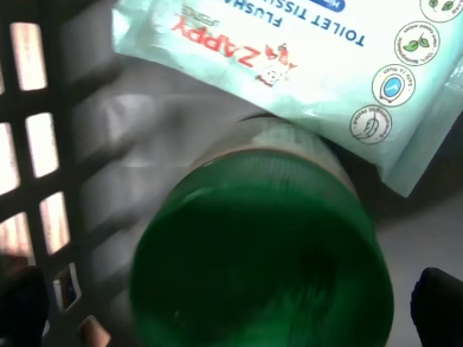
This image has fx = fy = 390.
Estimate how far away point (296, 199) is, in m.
0.085
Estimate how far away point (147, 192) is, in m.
0.184
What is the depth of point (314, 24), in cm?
12.9
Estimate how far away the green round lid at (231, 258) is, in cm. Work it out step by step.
Real size ~ 5.8 cm
Edges: (135, 258), (381, 258)
Size in pixels = 381 - 135 = 246 px
Distance = focal length * real size / size in pixels = 390 * 5.8 / 246 = 9.2 cm
